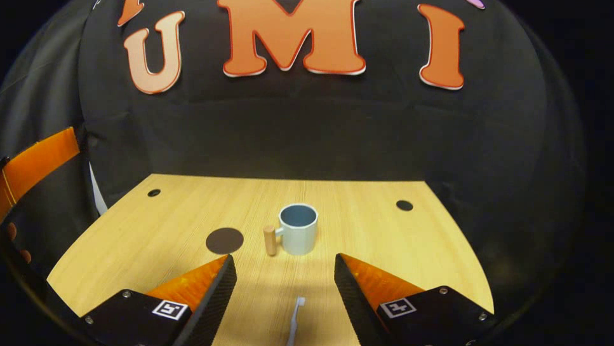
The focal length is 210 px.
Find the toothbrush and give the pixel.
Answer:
[292,331]

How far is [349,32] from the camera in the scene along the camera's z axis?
400 mm

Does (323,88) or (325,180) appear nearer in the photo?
(323,88)

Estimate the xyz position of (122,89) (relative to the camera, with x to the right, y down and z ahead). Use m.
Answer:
(-0.682, -0.392, 0.504)

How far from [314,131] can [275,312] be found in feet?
1.64

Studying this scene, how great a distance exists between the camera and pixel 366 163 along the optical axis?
2.028ft

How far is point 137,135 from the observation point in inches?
24.29

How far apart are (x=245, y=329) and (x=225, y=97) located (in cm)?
63.0

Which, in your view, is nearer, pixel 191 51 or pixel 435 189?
pixel 191 51

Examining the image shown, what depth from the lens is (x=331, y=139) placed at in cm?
58.2

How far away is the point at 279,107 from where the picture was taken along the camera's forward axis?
1.762ft

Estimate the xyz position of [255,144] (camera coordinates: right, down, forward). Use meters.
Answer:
(-0.150, -0.100, 0.603)

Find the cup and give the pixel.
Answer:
[298, 228]

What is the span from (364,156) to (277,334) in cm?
55.0

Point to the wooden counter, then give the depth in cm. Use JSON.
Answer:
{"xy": [381, 230], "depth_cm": 49.8}

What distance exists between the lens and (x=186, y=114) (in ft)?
1.83

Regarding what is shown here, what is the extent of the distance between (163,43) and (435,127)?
88.0 centimetres

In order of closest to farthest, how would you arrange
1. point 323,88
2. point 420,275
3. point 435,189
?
1. point 420,275
2. point 323,88
3. point 435,189

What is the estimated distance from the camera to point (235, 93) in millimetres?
519

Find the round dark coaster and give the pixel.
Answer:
[225,240]

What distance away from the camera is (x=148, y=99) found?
529 mm
